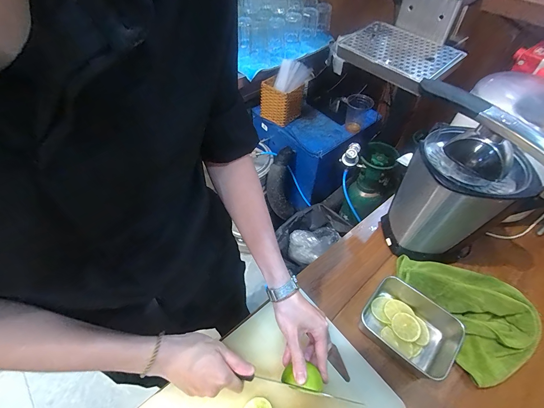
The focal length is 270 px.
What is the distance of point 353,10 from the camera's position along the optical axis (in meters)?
1.05

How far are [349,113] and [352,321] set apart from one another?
82.5 cm

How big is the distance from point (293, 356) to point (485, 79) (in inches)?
25.08

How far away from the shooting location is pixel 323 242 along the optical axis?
1.02m

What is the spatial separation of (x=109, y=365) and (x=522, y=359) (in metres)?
0.60

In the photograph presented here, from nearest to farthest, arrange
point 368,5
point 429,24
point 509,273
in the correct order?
point 509,273, point 429,24, point 368,5

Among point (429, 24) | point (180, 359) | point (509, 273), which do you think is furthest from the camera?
point (429, 24)

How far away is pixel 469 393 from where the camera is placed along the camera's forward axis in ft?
1.37

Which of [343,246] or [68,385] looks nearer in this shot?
[343,246]

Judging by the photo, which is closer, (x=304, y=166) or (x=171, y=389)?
(x=171, y=389)

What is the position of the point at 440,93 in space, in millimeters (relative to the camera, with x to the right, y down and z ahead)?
(262, -172, 427)

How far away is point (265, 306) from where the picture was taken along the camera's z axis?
18.39 inches

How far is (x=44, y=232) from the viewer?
221 mm

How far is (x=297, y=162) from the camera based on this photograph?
110.3 cm

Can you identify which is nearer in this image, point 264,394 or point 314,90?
point 264,394

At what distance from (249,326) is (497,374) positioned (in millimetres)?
392

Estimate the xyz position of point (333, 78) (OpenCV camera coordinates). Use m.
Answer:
(0.250, -0.512, 1.123)

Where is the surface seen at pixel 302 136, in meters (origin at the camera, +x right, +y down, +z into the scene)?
(0.121, -0.266, 1.080)

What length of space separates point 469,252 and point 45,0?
0.71 m

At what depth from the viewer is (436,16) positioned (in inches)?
23.87

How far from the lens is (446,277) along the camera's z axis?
51.3 cm

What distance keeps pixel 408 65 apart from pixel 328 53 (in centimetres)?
61.1

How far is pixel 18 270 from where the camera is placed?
23.3 cm
